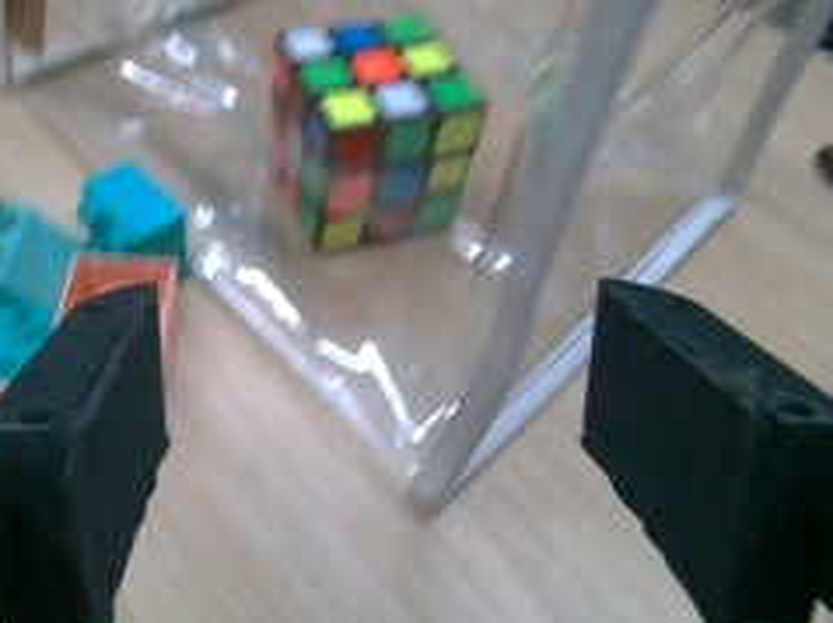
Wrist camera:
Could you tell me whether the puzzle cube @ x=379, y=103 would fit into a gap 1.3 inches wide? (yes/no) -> no
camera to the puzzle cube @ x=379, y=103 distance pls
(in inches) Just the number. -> 9.5
